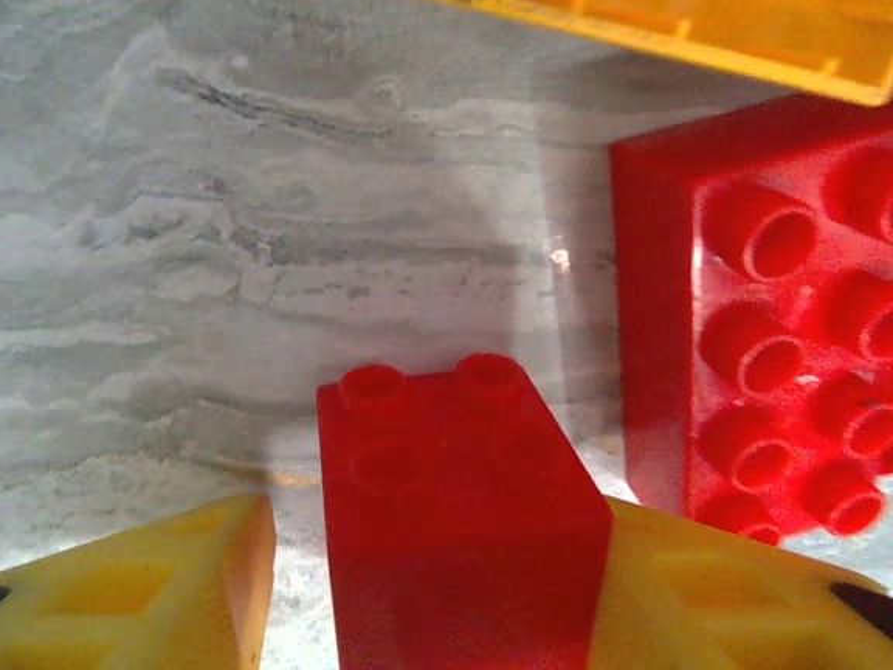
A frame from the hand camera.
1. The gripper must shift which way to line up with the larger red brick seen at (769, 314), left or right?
Right.
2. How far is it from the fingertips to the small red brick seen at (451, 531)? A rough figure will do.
3 cm.
